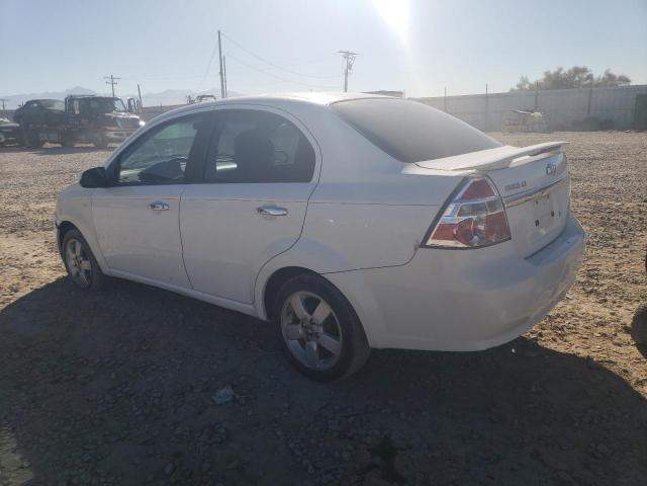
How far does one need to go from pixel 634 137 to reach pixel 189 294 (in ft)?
90.0

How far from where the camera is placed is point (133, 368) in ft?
11.1

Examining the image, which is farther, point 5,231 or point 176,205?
point 5,231

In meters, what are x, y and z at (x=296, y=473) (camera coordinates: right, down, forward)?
(-0.13, 1.08, 2.38)

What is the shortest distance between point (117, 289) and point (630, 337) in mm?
4307

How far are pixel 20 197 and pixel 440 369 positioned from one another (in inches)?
398

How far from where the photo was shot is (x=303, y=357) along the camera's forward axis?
3182 mm

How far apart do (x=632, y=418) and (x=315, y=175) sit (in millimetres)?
2121

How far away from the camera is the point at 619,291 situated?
426 centimetres

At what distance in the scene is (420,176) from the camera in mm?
2537

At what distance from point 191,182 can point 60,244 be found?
2229mm

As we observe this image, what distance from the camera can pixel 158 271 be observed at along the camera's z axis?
155 inches

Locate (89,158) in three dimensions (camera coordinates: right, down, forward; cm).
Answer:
(-881, -318, 1902)

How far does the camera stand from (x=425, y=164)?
2721mm

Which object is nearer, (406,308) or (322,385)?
(406,308)

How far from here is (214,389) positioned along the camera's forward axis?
122 inches

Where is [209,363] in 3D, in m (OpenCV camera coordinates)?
(-0.76, 0.81, 3.39)

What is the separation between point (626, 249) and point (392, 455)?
4171mm

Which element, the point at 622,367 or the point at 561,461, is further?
the point at 622,367

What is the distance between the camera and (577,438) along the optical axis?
2520mm

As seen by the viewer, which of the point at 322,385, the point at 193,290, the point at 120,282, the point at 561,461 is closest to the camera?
the point at 561,461

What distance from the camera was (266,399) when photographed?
9.75ft

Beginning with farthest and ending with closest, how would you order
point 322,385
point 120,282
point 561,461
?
point 120,282 > point 322,385 > point 561,461
